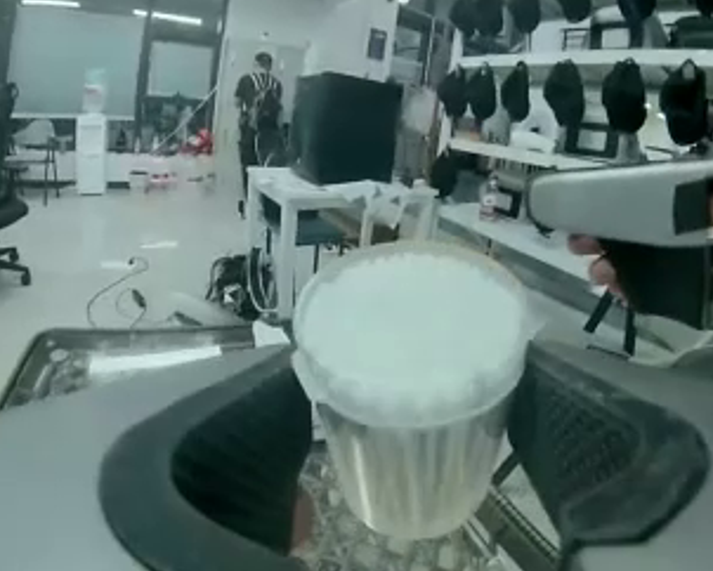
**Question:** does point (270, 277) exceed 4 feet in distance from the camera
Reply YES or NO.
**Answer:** YES

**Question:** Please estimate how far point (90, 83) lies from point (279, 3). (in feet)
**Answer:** 8.2

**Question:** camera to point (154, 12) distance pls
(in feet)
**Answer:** 10.4

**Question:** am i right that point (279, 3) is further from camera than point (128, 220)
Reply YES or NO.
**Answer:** YES

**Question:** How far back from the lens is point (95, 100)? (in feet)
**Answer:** 10.3

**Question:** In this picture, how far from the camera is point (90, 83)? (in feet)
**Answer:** 10.0

